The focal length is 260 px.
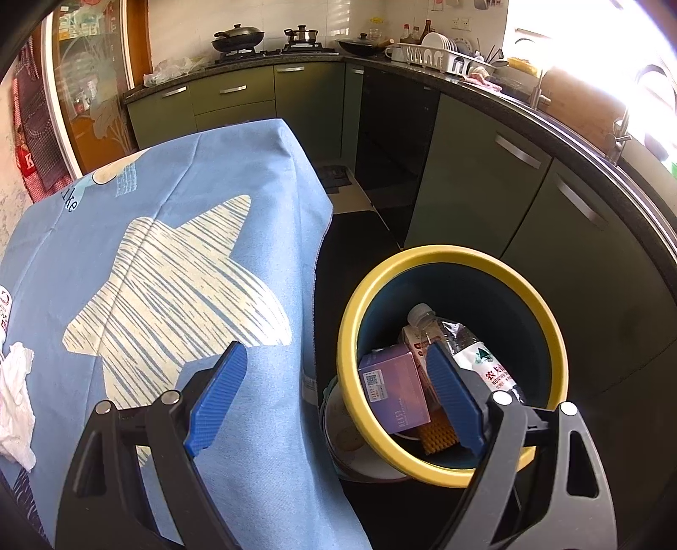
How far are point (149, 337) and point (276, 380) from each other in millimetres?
91

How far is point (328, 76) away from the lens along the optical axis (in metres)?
1.13

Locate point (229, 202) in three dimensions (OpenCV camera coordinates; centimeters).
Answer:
(-10.0, -7.0, 22.2)

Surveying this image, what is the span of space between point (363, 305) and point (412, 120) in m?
0.80

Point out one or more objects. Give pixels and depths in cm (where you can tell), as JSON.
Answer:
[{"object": "water bottle", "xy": [470, 347]}, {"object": "bin", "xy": [550, 322], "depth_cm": 20.0}, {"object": "box", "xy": [394, 385], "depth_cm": 22.2}]

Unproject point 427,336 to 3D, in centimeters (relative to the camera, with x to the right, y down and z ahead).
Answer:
(10.5, 6.8, 27.8)

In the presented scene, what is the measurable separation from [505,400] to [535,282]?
0.54 m

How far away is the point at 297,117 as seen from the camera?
50.74 inches

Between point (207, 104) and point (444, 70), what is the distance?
1.19 m

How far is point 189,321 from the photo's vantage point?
14.5 centimetres

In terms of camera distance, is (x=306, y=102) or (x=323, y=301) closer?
(x=323, y=301)

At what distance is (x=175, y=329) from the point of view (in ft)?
0.46

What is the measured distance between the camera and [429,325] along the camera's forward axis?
28.2cm

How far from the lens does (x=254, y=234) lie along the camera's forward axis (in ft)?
0.64

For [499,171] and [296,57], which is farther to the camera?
[296,57]

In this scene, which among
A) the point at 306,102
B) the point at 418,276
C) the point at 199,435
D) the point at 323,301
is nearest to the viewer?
the point at 199,435

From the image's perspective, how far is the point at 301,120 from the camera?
1308 mm

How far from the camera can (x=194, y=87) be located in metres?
0.95
